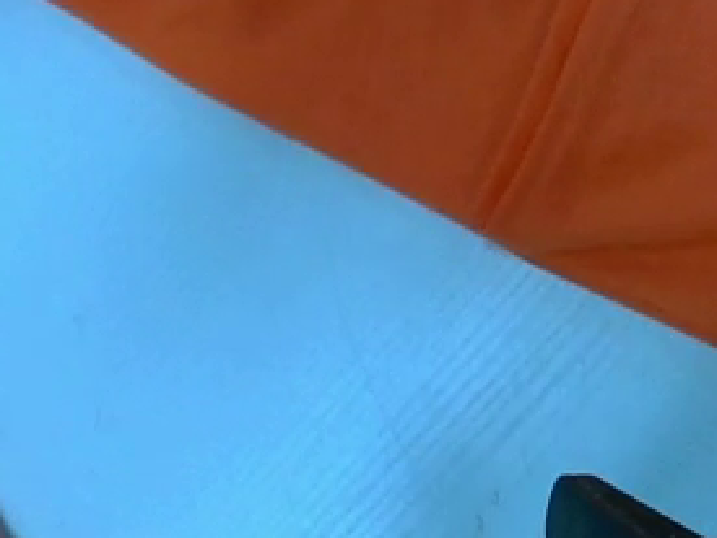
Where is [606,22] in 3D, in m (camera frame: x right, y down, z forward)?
(0.078, -0.078, 0.338)

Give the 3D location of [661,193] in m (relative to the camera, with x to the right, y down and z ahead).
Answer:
(0.095, -0.023, 0.330)

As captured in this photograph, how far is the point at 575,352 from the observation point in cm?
35.1

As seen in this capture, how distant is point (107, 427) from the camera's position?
0.380 m

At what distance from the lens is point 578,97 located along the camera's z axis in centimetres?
33.5

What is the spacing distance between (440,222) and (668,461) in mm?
113

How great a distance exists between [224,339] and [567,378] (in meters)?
0.124

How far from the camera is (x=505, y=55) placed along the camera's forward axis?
0.360 metres

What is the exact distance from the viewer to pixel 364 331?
0.367m

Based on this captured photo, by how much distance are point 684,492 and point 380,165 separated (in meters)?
0.152

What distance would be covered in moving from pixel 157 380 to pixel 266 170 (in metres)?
0.089

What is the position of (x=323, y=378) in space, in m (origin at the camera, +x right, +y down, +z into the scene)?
(-0.013, 0.040, 0.367)

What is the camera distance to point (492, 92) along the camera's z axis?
14.13 inches

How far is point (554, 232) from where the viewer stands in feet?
1.105

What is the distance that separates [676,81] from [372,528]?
0.179 meters

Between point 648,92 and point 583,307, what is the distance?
0.073m

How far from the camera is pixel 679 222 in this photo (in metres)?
0.329

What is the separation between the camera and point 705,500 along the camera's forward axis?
33.5 cm
